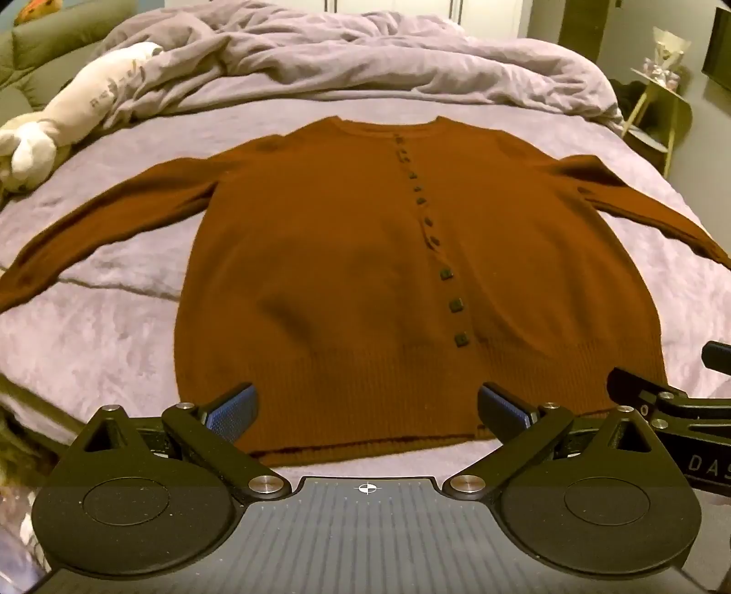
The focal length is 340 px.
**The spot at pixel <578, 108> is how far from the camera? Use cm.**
Looking through the camera, the spot at pixel <578, 108> is about 68.8cm away.

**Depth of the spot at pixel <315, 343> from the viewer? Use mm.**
Along the camera's viewing axis, the spot at pixel <315, 343> is 257mm out.

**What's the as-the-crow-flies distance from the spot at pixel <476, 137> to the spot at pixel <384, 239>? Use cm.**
The vector from the spot at pixel <476, 137> to the spot at pixel <384, 239> has a length of 33.8cm.

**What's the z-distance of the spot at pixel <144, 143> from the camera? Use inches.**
In camera coordinates, the spot at pixel <144, 143> has a depth of 21.4in.

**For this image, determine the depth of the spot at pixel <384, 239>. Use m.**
Seen from the camera, the spot at pixel <384, 239> lies at a depth of 0.315m.

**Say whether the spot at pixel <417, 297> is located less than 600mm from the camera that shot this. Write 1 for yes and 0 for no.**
1

